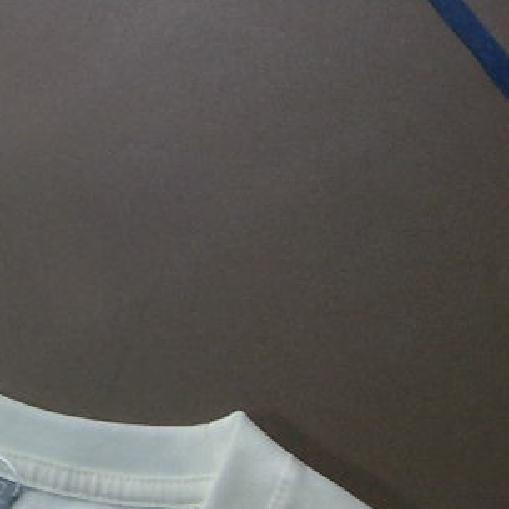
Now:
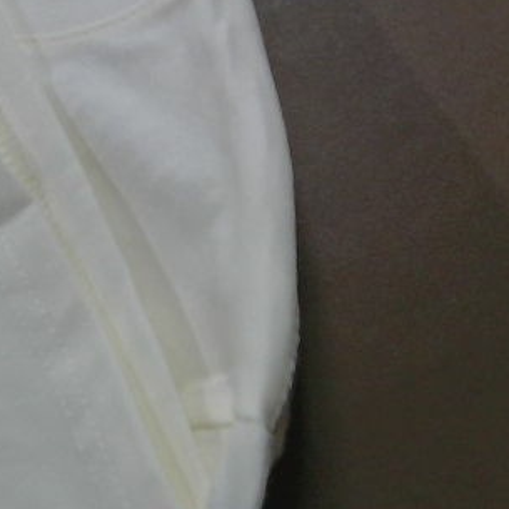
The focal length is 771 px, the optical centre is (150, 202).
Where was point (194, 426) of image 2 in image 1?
out of view
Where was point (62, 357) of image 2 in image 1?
out of view
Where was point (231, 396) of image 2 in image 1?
out of view
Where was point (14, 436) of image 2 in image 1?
out of view
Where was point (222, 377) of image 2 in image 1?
out of view
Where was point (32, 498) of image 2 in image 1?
out of view
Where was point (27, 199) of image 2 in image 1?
out of view
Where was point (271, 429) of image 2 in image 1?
out of view
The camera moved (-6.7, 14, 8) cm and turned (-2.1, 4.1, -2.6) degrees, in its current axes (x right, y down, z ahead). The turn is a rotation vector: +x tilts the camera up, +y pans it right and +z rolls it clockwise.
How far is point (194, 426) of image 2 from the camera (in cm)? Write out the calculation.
Same point in image 1: out of view, so can't triangulate
Depth ≈ 18.3 cm
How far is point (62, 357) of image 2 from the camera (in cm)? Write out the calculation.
Same point in image 1: out of view, so can't triangulate
Depth ≈ 19.6 cm
